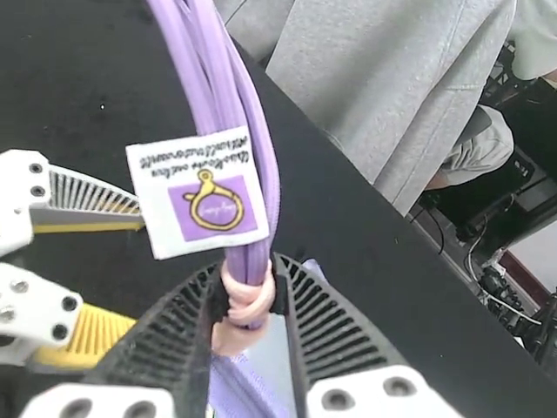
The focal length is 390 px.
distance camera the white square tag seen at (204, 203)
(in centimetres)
about 10.0 cm
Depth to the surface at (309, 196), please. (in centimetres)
about 44.9 cm
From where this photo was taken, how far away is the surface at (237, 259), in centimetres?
about 11.4 cm
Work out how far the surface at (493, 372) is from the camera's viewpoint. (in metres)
about 0.412 m
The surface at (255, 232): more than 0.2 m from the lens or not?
no
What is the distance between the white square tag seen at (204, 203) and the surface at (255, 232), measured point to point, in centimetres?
about 1.5 cm
